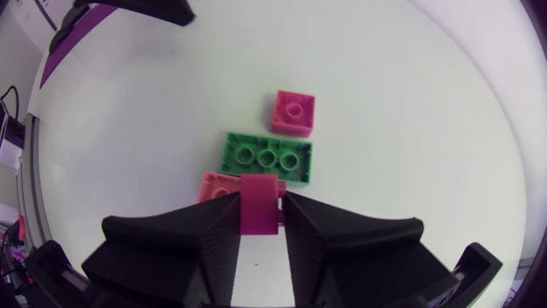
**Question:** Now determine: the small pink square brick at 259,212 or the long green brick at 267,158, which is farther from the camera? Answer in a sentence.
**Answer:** Comparing the long green brick at 267,158 and the small pink square brick at 259,212, the more distant object is the long green brick.

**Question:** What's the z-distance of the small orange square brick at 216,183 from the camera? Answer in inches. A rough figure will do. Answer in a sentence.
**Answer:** The small orange square brick at 216,183 appears at a camera distance of 6 inches.

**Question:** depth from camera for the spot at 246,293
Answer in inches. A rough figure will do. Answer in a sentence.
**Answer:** The spot at 246,293 has a depth from the camera of 5 inches.

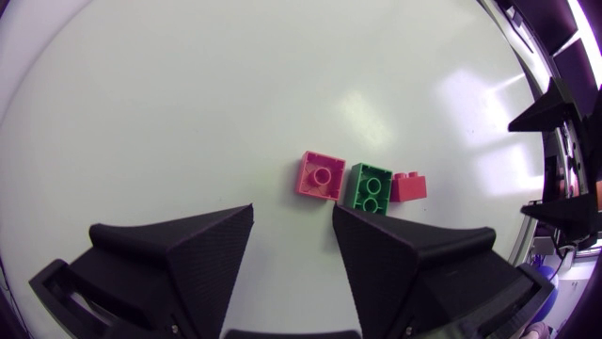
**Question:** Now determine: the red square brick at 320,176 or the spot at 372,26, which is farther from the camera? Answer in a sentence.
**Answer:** Comparing the spot at 372,26 and the red square brick at 320,176, the more distant object is the spot at 372,26.

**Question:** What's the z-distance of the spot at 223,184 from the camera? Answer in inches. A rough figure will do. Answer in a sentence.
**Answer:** The spot at 223,184 appears at a camera distance of 7 inches.

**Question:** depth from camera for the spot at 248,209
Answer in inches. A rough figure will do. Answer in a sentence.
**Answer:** The spot at 248,209 has a depth from the camera of 5 inches.

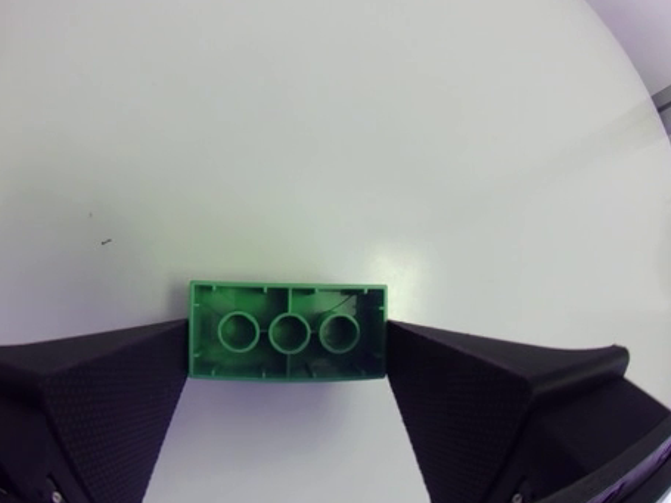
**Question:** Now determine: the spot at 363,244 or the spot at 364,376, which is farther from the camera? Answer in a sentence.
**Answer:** Comparing the spot at 364,376 and the spot at 363,244, the more distant object is the spot at 363,244.

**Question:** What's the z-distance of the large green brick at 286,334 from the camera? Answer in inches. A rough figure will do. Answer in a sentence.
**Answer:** The large green brick at 286,334 appears at a camera distance of 4 inches.

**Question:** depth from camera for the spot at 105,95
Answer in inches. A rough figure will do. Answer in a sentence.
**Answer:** The spot at 105,95 has a depth from the camera of 5 inches.

